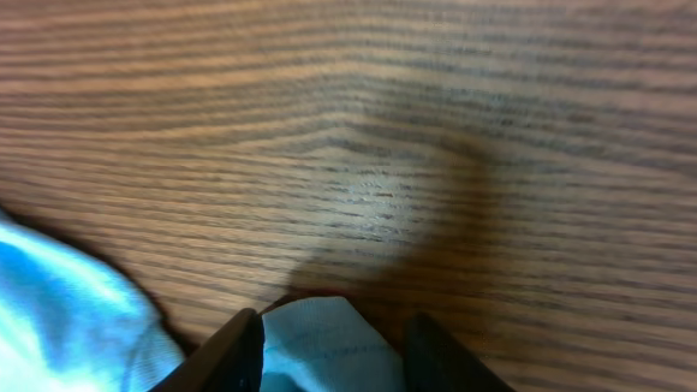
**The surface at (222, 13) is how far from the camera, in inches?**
4.4

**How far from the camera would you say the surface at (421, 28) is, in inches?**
4.0

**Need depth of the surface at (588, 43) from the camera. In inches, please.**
3.8

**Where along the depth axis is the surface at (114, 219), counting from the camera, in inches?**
4.9

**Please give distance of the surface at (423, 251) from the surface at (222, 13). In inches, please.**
3.6

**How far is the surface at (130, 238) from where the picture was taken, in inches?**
4.9

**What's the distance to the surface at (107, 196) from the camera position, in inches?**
4.9

